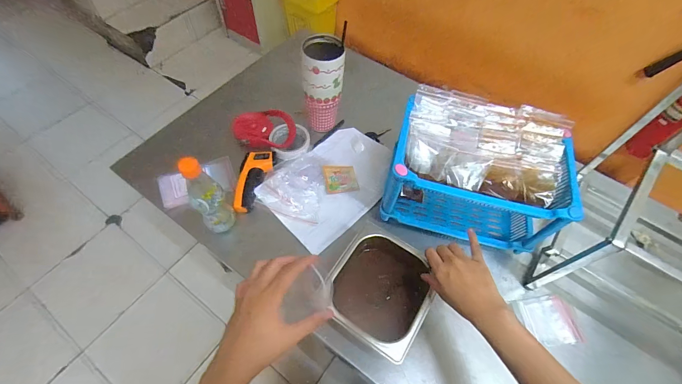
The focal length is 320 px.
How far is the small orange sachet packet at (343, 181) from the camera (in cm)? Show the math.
Opposite edges: (324, 179), (357, 179)
True size parallel to the image plane: about 7.5 cm
Size in the image = 357 - 324 = 33 px
Distance from the camera = focal length * true size / size in the image = 320 * 7.5 / 33 = 72.7 cm
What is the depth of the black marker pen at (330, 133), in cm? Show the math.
Opposite edges: (312, 147), (344, 121)
True size parallel to the image plane: about 10.4 cm
Size in the image = sqrt((344 - 312)^2 + (147 - 121)^2) = 41 px
Distance from the camera = focal length * true size / size in the image = 320 * 10.4 / 41 = 81.2 cm
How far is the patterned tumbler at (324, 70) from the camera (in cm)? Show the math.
Opposite edges: (323, 33), (317, 132)
True size parallel to the image plane: about 22.8 cm
Size in the image = sqrt((323 - 317)^2 + (132 - 33)^2) = 99 px
Distance from the camera = focal length * true size / size in the image = 320 * 22.8 / 99 = 73.7 cm
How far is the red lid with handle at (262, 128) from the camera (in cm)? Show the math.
Opposite edges: (232, 128), (296, 128)
True size parallel to the image plane: about 15.5 cm
Size in the image = 296 - 232 = 64 px
Distance from the camera = focal length * true size / size in the image = 320 * 15.5 / 64 = 77.5 cm
